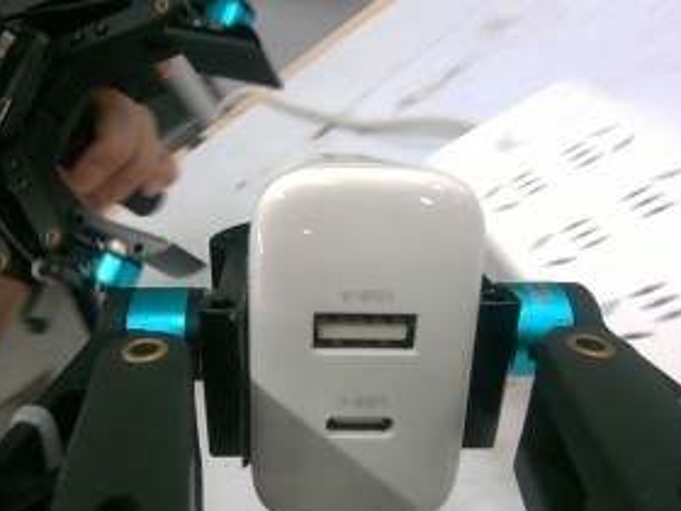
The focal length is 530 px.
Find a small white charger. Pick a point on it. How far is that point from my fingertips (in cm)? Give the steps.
Where the fingertips would meet: at (335, 322), depth ≈ 11.2 cm
Small white charger: at (363, 341), depth ≈ 8.4 cm
Forward = object depth - fingertip depth = 8.4 - 11.2 = -2.8 cm
Right of the fingertips ≈ 0.2 cm
Down from the fingertips ≈ 0.1 cm
Total distance = √(forward² + right² + down²) = √((-2.8)² + 0.2² + 0.1²) = 2.8 cm
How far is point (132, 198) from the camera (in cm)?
26.2
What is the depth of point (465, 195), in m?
0.079
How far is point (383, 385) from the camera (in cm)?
8.5
